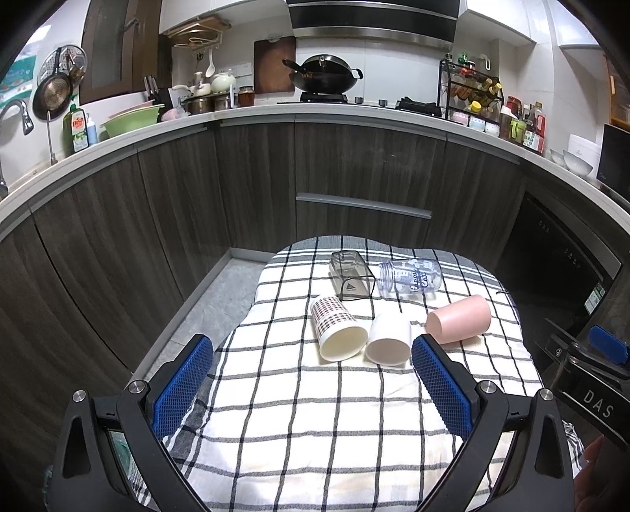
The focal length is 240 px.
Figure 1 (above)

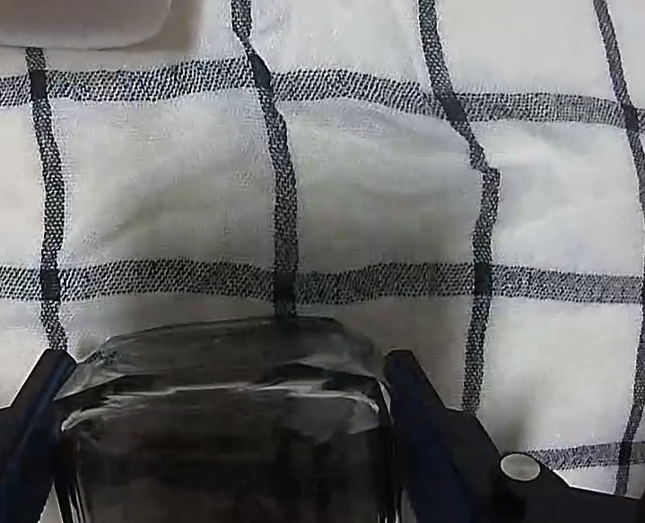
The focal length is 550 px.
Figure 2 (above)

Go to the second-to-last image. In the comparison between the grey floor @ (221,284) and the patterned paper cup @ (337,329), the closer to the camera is the patterned paper cup.
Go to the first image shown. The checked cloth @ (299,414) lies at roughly 10.8 in from the camera.
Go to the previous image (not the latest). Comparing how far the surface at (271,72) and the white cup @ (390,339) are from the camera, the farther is the surface at (271,72).
